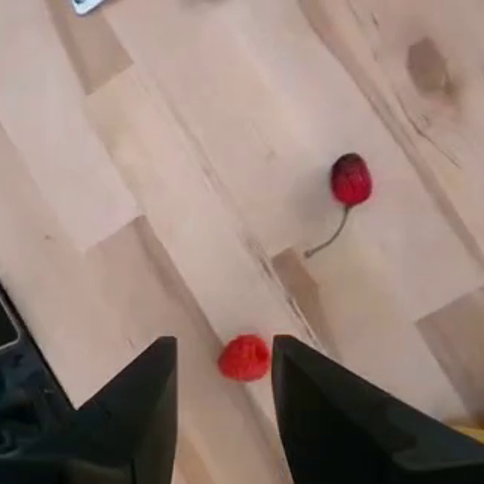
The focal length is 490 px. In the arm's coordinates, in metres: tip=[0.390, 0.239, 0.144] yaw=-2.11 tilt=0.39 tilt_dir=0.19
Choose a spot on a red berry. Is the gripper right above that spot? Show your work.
Red berry: at (243, 358)
Spot straight below the gripper: (277, 289)
Error right in the image ≈ -0.014 m
Error up in the image ≈ -0.032 m
Image right, in the arm's axes = (cos(yaw), sin(yaw)) = (cos(-2.11), sin(-2.11)) = (-0.513, -0.858)
Image up, in the arm's axes = (-sin(yaw), cos(yaw)) = (0.858, -0.513)
Move = error right · image right + error up · image up = -0.014 · (-0.513, -0.858) + (-0.032) · (0.858, -0.513) = (-0.020, 0.028) m
New position = tip + move = (0.390, 0.239) + (-0.020, 0.028) = (0.370, 0.267) m
Length of the move = √((-0.020)² + 0.028²) = 0.034 m
Lined up (within 0.02 m)? 0.034 ≥ 0.02, so no
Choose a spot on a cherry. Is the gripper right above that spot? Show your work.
Cherry: at (350, 180)
Spot straight below the gripper: (277, 289)
Error right in the image ≈ 0.033 m
Error up in the image ≈ 0.054 m
Image right, in the arm's axes = (cos(yaw), sin(yaw)) = (cos(-2.11), sin(-2.11)) = (-0.513, -0.858)
Image up, in the arm's axes = (-sin(yaw), cos(yaw)) = (0.858, -0.513)
Move = error right · image right + error up · image up = 0.033 · (-0.513, -0.858) + 0.054 · (0.858, -0.513) = (0.029, -0.056) m
New position = tip + move = (0.390, 0.239) + (0.029, -0.056) = (0.419, 0.183) m
Length of the move = √(0.029² + (-0.056)²) = 0.063 m
Lined up (within 0.02 m)? 0.063 ≥ 0.02, so no
